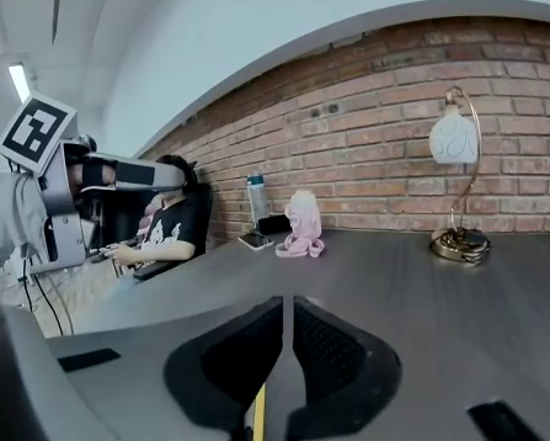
[request] How far does point x=374, y=195 lie from the point of view of this shot?
A. 92.7 centimeters
B. 56.2 centimeters
C. 152.9 centimeters
[reply] B
[request] Depth ordering question: point x=250, y=297 in front of point x=343, y=297 relative to the camera?
A. No
B. Yes
[reply] A
[request] How far back from the lens is point x=132, y=291?
A. 77.2 centimeters
B. 23.6 centimeters
C. 42.7 centimeters
[reply] C
[request] hey which is further back, point x=367, y=212 or point x=448, y=298
A. point x=448, y=298
B. point x=367, y=212
[reply] B
[request] Find the distance between point x=448, y=298 and point x=132, y=291.
A. 71.0 centimeters
B. 38.5 centimeters
C. 130.9 centimeters
D. 241.5 centimeters
[reply] A
[request] For this image, determine the depth of point x=378, y=195.
A. 81.1 centimeters
B. 55.4 centimeters
[reply] B
[request] what's the real distance point x=374, y=195 to point x=250, y=297
A. 48.9 centimeters
B. 26.1 centimeters
[reply] A
